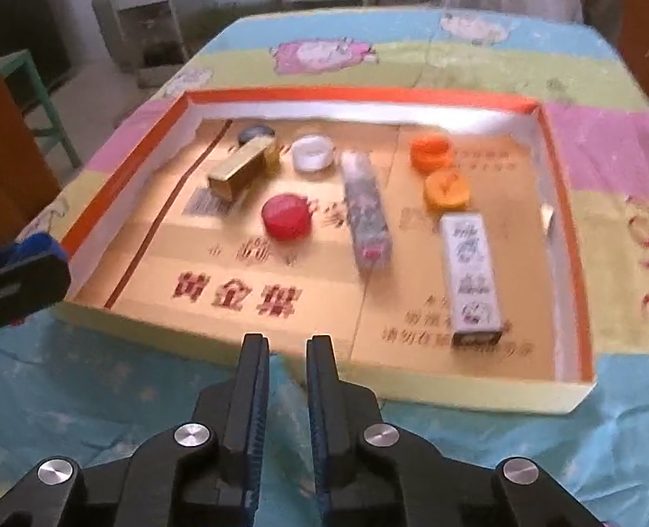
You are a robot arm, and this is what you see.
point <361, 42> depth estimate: 474 millimetres
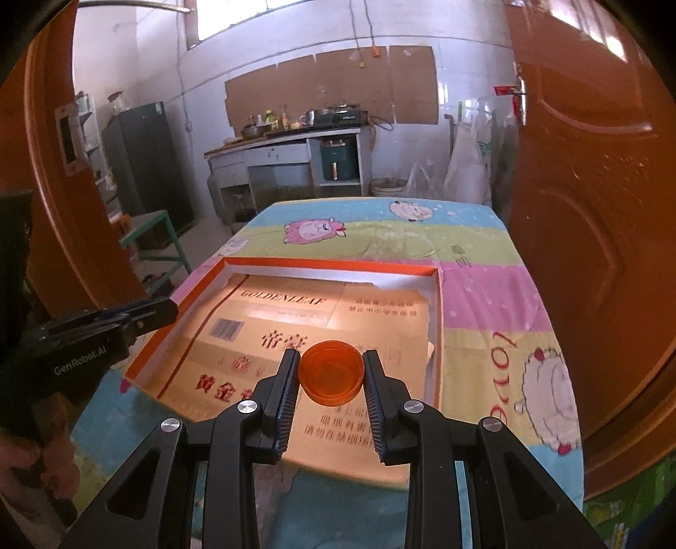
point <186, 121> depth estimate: 1998 millimetres
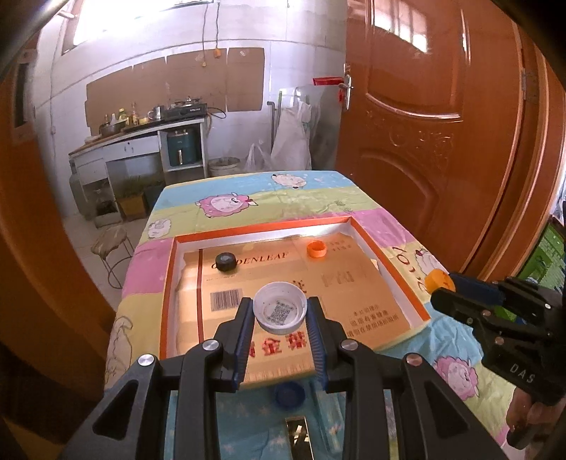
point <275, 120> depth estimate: 1801 millimetres
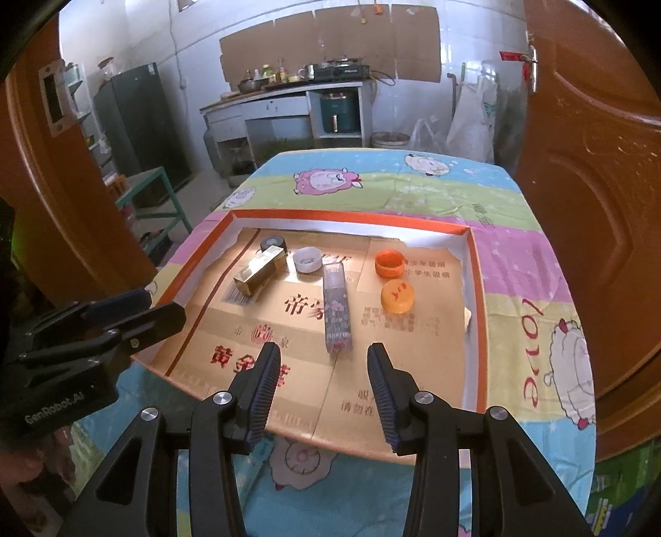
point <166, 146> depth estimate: 1972 millimetres
